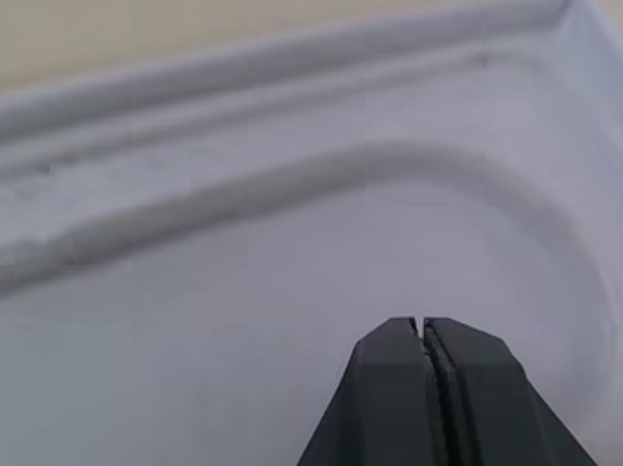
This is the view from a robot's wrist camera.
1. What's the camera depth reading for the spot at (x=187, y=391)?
approx. 9.9 cm
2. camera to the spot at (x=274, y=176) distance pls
approx. 12.3 cm
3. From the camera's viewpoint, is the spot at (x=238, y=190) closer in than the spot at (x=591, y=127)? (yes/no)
yes
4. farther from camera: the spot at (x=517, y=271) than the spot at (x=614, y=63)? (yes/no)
no
